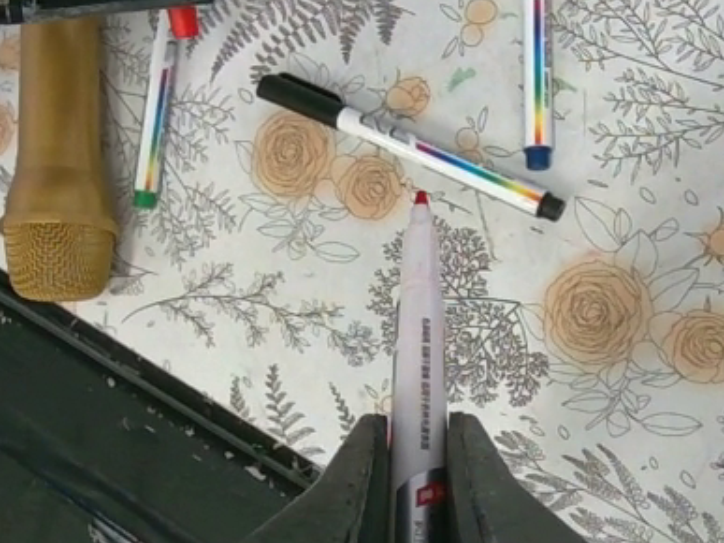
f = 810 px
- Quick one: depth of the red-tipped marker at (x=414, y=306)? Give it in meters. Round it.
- 0.16 m
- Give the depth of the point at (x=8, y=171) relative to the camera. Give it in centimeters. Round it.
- 43 cm
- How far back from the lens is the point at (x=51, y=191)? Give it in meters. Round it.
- 0.36 m
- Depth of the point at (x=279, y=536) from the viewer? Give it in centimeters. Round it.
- 9 cm
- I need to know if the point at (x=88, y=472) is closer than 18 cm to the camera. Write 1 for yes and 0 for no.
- 0
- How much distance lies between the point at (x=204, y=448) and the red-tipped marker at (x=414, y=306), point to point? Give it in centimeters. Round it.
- 23 cm
